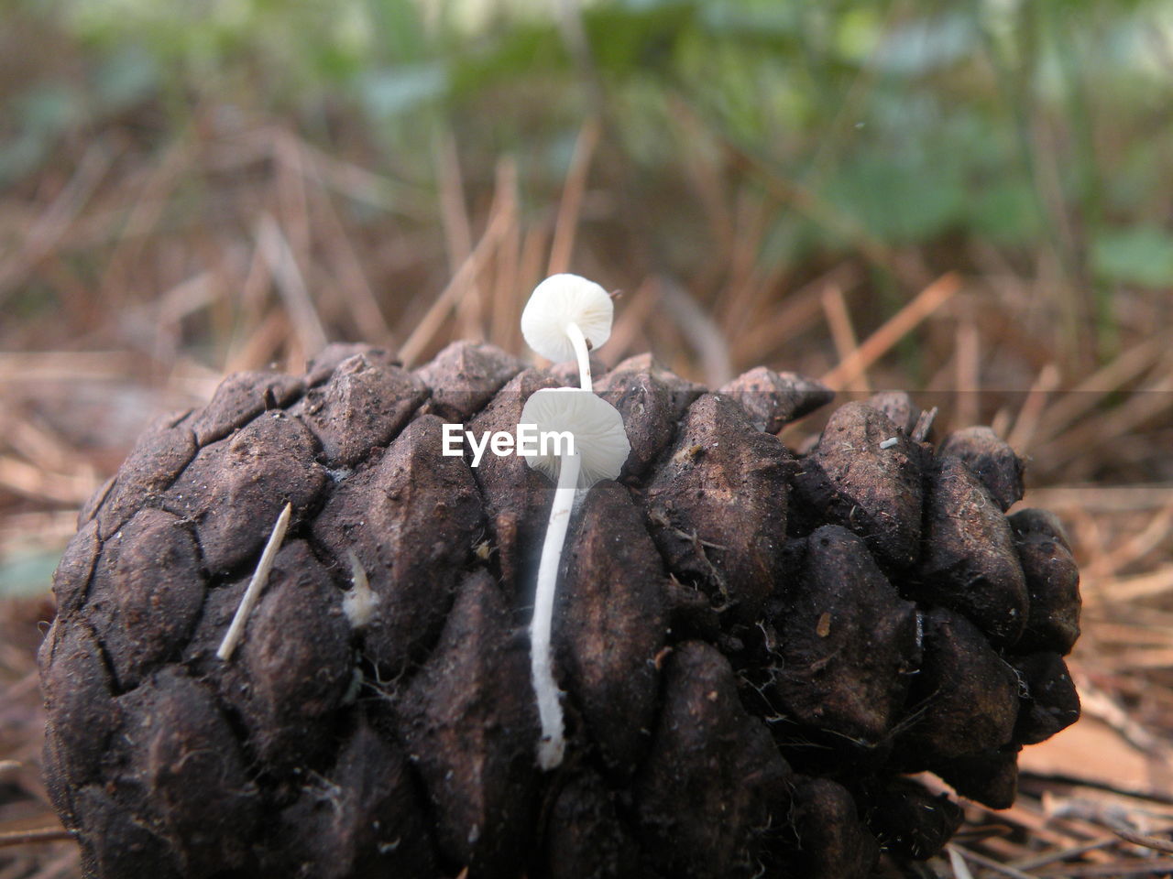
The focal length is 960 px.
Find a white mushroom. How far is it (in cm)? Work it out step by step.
Location: (569, 476)
Edge pixels: (537, 761), (579, 392)
Apparent size = √((579 - 537)² + (761 - 392)²) = 371 px
Actual size ≈ 3.0 cm
Depth = focal length · actual size / apparent size = 960 · 3.0 / 371 = 7.8 cm
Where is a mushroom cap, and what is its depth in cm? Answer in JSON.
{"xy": [585, 429], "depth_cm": 7.6}
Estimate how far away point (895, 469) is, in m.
0.08
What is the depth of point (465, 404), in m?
0.08
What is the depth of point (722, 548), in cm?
7.3
